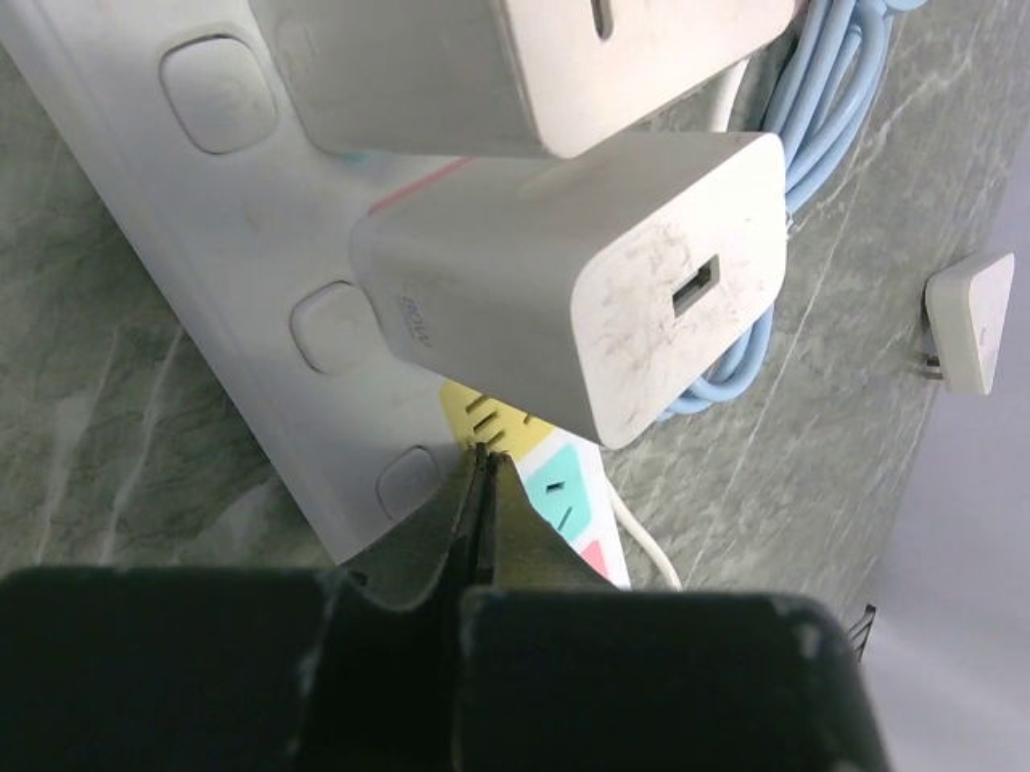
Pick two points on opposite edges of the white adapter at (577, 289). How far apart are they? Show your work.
Physical size ≈ 7.5 cm
Opposite edges: (364, 289), (778, 289)
Size in pixels = 778 - 364 = 414 px
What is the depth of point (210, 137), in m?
0.098
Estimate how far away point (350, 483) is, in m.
0.133
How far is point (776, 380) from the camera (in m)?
0.342
